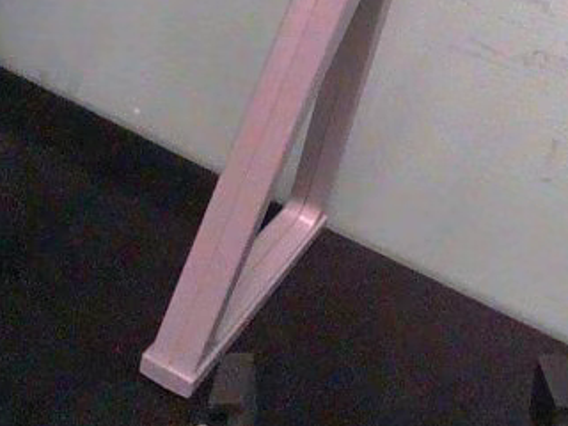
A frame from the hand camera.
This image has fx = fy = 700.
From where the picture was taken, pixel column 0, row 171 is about 40.8cm away.
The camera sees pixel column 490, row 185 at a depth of 40.7cm.
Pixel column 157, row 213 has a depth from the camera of 41.6cm.
